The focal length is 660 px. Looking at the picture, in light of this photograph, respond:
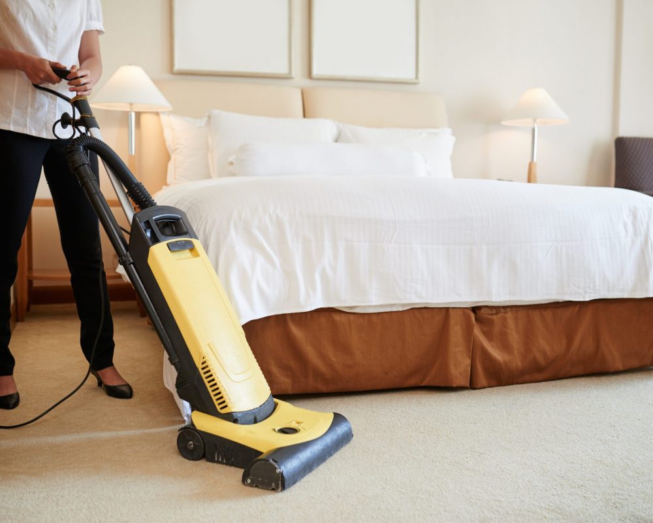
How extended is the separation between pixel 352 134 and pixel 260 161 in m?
0.87

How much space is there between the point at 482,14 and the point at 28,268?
10.1ft

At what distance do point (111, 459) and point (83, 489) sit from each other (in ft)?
0.53

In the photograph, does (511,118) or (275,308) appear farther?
(511,118)

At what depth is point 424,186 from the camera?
1.99 meters

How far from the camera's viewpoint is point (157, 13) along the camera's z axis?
12.2 feet

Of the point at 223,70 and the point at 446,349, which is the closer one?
the point at 446,349

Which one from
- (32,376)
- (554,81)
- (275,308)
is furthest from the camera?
(554,81)

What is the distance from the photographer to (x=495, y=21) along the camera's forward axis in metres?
4.23

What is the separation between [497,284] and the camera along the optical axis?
6.57 ft

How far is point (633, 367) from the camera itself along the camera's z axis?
88.0 inches

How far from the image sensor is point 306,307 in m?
1.84

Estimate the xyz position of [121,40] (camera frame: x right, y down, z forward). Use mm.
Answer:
(-1134, -1217, 3666)

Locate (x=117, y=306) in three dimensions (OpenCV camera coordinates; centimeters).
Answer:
(-114, 25, 364)

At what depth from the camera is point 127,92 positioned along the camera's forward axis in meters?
3.23

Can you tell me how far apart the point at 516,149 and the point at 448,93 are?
596mm

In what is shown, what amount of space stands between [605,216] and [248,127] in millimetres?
1818

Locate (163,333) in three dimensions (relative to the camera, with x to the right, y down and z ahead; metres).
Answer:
(-0.36, 0.16, 1.45)

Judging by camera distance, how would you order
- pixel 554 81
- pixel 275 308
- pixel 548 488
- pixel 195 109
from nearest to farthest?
pixel 548 488, pixel 275 308, pixel 195 109, pixel 554 81

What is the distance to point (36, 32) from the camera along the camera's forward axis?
5.98ft

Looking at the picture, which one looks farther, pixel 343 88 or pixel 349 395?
pixel 343 88

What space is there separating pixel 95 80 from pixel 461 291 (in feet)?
4.05

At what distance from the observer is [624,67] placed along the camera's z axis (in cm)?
443
